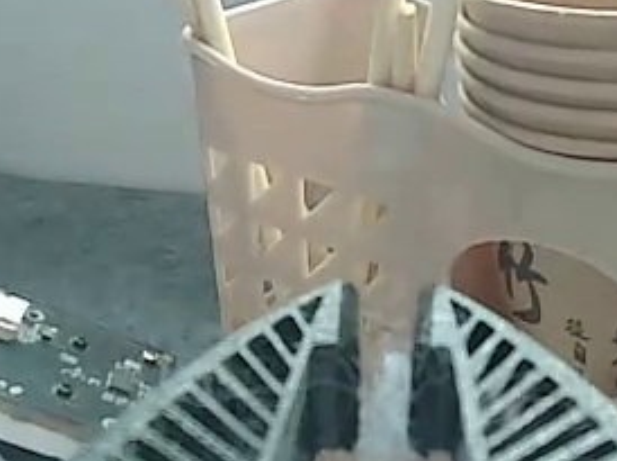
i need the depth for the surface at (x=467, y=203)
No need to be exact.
About 20 centimetres
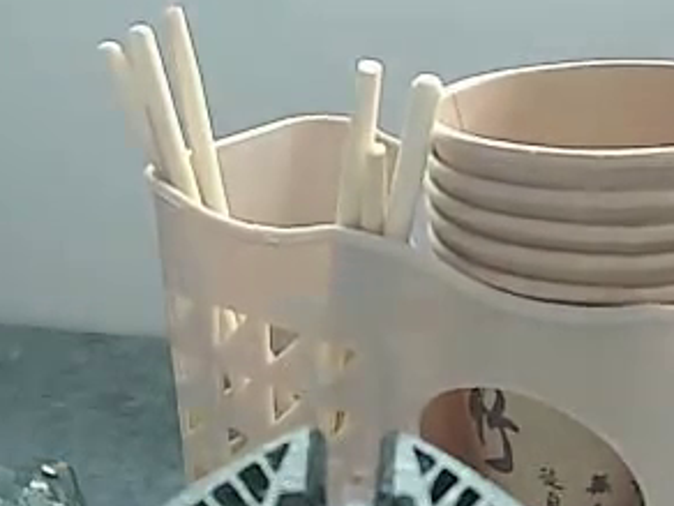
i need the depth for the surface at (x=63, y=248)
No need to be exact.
About 54 centimetres
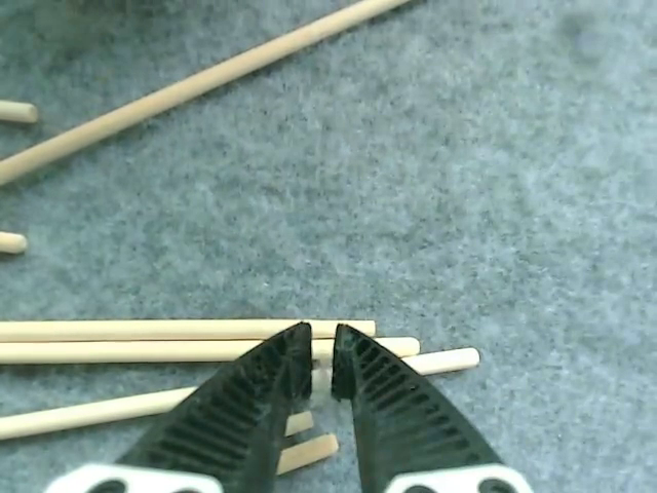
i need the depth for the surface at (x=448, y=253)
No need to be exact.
About 14 centimetres
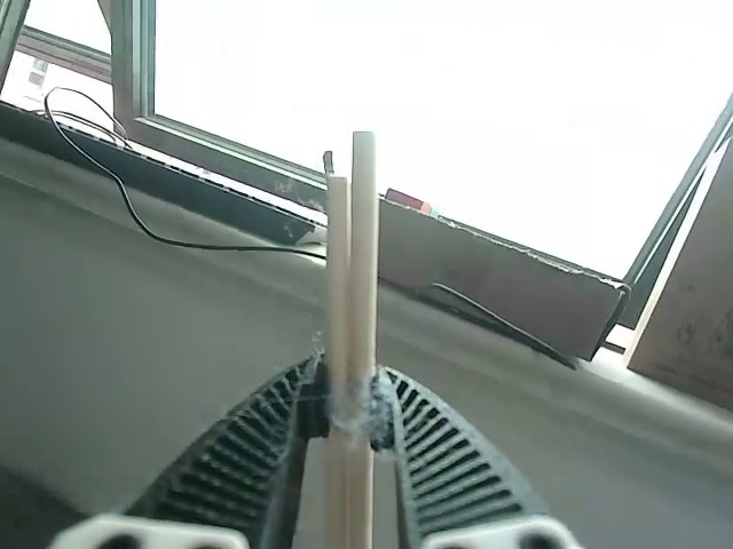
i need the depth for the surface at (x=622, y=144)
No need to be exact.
About 61 centimetres
